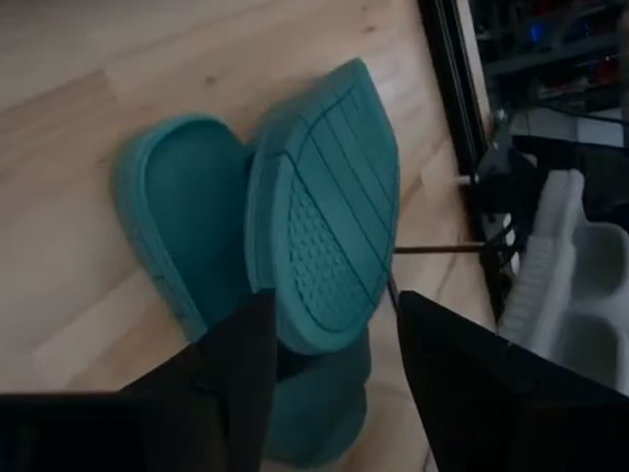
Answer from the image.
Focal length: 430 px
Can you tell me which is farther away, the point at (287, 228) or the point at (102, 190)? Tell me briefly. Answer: The point at (102, 190), by depth.
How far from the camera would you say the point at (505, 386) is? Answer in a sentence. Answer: It's 0.061 metres away.
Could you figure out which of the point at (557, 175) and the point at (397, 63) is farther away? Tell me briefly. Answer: Probably the point at (397, 63).
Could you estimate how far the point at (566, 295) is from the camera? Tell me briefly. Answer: 0.219 metres or so.
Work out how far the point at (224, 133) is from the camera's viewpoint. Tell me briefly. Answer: Somewhere near 0.237 metres.
